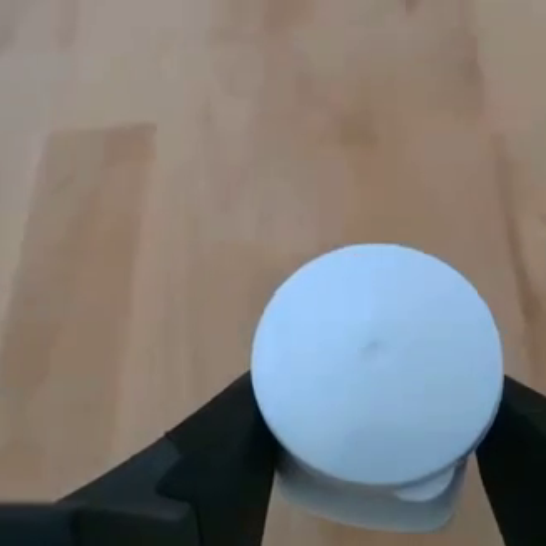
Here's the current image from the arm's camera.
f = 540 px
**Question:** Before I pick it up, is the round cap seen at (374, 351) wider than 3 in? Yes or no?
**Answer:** No.

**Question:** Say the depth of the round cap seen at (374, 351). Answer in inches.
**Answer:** It's about 3.3 in away.

